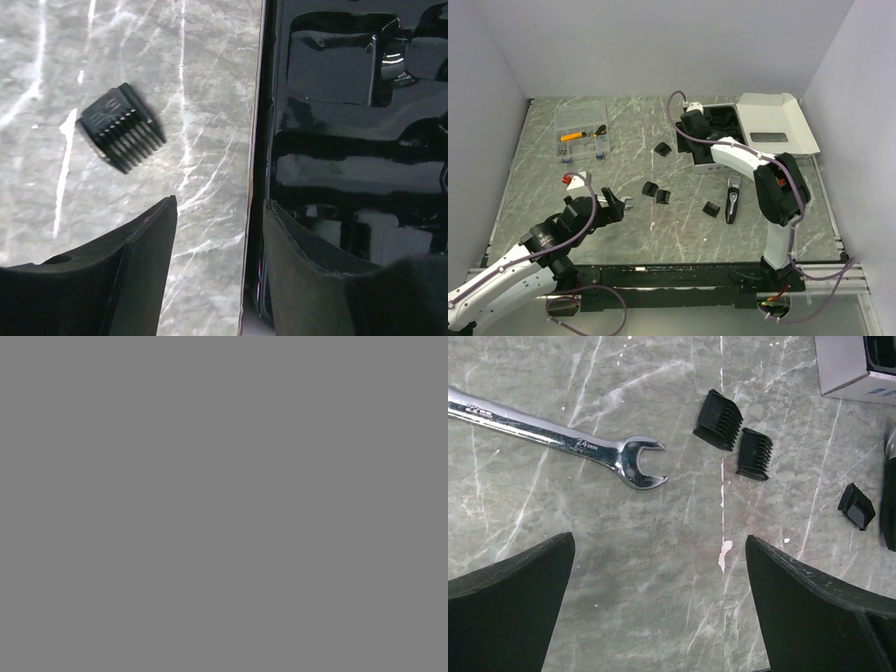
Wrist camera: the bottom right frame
(1) Tell me the distance from the viewpoint to the silver wrench at x=536, y=430. Round it. Answer in a sentence.
Solution: Its depth is about 0.23 meters.
(2) Tell me the distance from the viewpoint to the spot at x=753, y=489. Round it. Answer in a sentence.
Solution: Its depth is about 0.32 meters.
(3) Tell me the distance from the viewpoint to the spot at x=887, y=603. Round it. Answer in a sentence.
Solution: Its depth is about 0.07 meters.
(4) Tell me the distance from the viewpoint to the spot at x=740, y=424. Round it. Answer in a sentence.
Solution: Its depth is about 0.32 meters.
(5) Tell me the distance from the viewpoint to the spot at x=749, y=403. Round it. Answer in a sentence.
Solution: Its depth is about 0.33 meters.
(6) Tell me the distance from the viewpoint to the spot at x=529, y=568. Round it. Answer in a sentence.
Solution: Its depth is about 0.10 meters.
